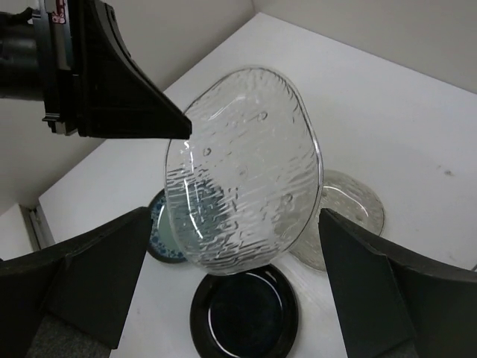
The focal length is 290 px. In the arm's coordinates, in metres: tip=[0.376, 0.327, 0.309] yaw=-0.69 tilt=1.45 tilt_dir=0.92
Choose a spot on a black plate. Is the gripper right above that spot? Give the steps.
Black plate: pixel (244, 313)
Going straight down, the gripper lands at: (255, 241)
Offset right in the image ≈ -0.084 m
Offset up in the image ≈ -0.006 m
Image right, in the arm's axes = (cos(yaw), sin(yaw)) = (cos(-0.69), sin(-0.69)) = (0.771, -0.637)
Image up, in the arm's axes = (-sin(yaw), cos(yaw)) = (0.637, 0.771)
Move = offset right * image right + offset up * image up = -0.084 * (0.771, -0.637) + (-0.006) * (0.637, 0.771) = (-0.069, 0.049) m
Target = tip + move = (0.376, 0.327) + (-0.069, 0.049) = (0.307, 0.376) m
Length of the move = sqrt((-0.069)^2 + 0.049^2) = 0.085 m
Lined up (within 0.02 m)? 0.085 >= 0.02, so no
